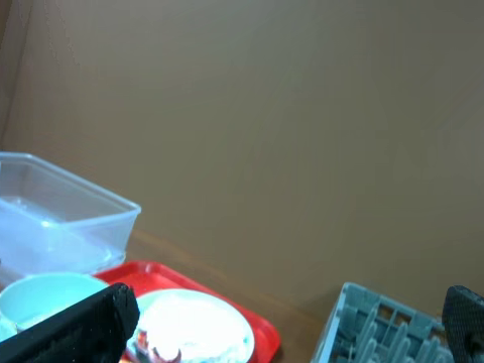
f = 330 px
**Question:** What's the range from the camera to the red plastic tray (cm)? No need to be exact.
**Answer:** The camera is 58 cm from the red plastic tray.

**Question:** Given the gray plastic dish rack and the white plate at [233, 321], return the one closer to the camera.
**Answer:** The white plate is nearer the lens.

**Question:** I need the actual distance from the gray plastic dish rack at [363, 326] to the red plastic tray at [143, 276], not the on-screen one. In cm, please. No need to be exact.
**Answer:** I'd say 41 cm.

